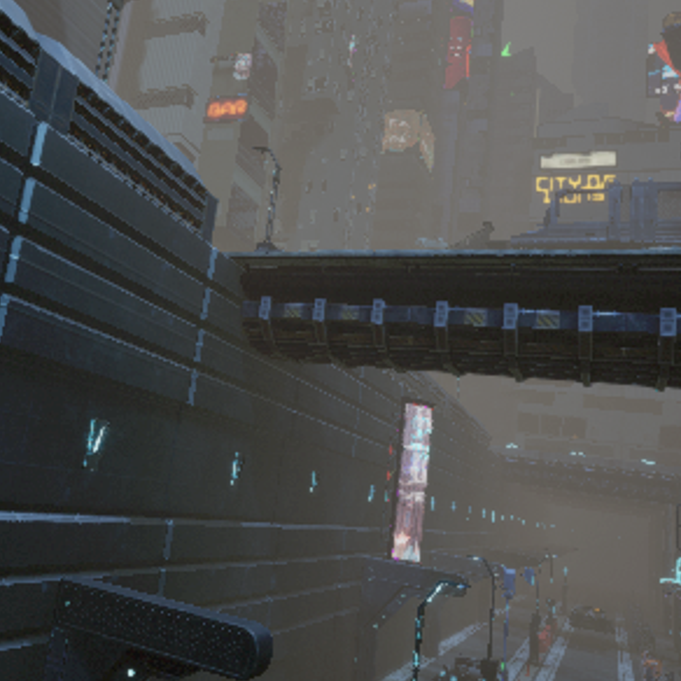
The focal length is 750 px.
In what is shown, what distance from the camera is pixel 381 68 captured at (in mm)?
78000

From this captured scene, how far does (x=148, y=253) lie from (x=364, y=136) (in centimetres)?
6612

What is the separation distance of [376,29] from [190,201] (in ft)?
229

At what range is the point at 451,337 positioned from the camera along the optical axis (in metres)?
16.5

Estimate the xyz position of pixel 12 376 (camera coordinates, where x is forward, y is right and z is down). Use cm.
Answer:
(1080, -505, 56)

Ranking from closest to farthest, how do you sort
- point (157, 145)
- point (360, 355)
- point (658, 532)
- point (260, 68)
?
point (157, 145)
point (360, 355)
point (260, 68)
point (658, 532)

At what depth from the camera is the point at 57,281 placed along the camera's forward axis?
11351 millimetres

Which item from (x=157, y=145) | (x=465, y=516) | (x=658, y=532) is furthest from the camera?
(x=658, y=532)

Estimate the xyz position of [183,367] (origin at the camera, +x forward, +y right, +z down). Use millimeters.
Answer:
(15348, -3348, 549)

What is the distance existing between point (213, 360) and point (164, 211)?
3.79 m

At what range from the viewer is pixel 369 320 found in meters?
16.7

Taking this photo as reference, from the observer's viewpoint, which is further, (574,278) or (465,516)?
(465,516)

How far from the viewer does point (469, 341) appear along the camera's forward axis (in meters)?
16.2

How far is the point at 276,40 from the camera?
195 feet

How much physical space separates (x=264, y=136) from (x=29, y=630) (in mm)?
51739

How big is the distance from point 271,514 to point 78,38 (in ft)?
65.5

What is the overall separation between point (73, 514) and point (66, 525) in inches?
24.0

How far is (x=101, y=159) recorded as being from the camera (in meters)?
13.0

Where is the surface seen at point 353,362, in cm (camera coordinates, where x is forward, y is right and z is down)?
(1869, 18, 51)

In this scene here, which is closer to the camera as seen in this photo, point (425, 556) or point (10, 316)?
point (10, 316)

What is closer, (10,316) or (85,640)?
(10,316)

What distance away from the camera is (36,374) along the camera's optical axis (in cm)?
1131

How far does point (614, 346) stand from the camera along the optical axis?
1548cm
